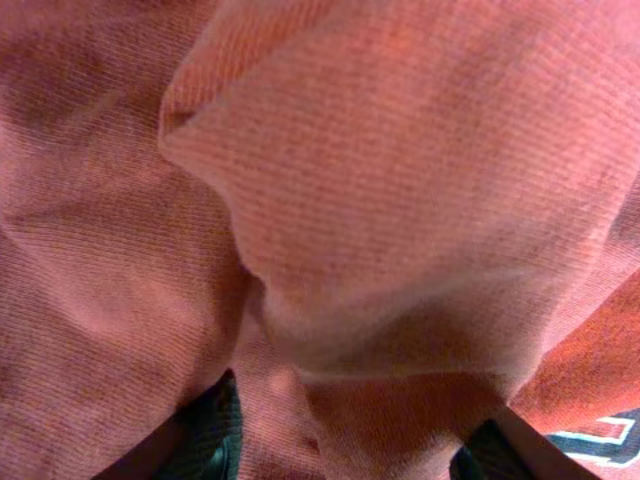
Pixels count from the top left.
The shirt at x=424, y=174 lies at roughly 62 millimeters from the camera.
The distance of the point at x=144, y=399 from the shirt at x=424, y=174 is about 77 millimeters.
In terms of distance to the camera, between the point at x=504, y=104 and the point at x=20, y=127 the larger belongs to the point at x=20, y=127.
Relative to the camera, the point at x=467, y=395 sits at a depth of 77 millimeters.
